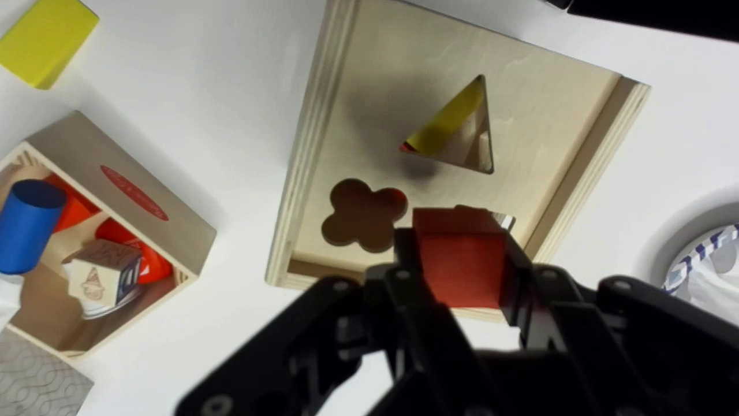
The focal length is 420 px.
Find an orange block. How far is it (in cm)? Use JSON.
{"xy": [460, 236], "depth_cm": 14.6}
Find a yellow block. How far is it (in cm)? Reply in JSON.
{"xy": [42, 42], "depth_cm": 26.1}
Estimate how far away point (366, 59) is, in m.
0.170
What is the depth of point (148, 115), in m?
0.302
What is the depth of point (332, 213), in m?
0.204
